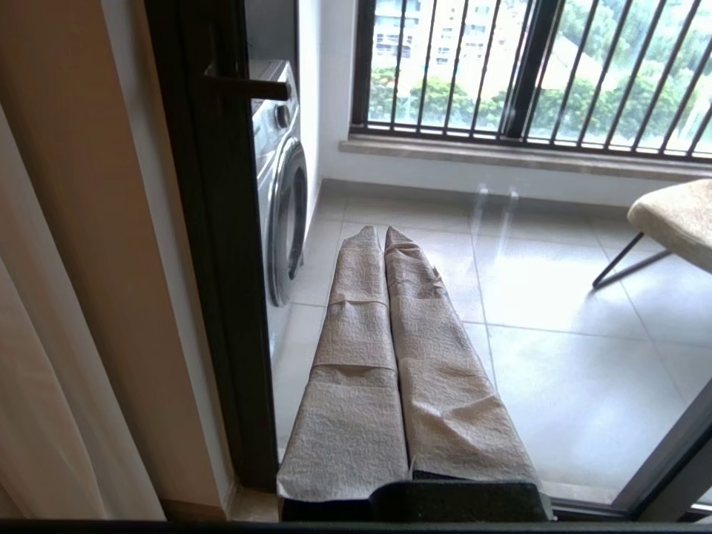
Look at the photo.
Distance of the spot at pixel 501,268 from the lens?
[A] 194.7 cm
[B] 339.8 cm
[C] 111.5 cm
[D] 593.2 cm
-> [A]
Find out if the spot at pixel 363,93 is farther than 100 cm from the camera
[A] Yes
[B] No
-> [A]
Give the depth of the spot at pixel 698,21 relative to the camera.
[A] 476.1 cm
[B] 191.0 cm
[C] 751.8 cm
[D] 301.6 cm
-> [B]
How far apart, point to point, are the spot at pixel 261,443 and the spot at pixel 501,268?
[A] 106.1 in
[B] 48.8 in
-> [B]
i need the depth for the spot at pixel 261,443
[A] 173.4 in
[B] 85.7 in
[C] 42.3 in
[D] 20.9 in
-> [C]
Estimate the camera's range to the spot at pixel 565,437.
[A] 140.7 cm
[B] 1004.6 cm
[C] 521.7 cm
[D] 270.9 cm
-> [A]
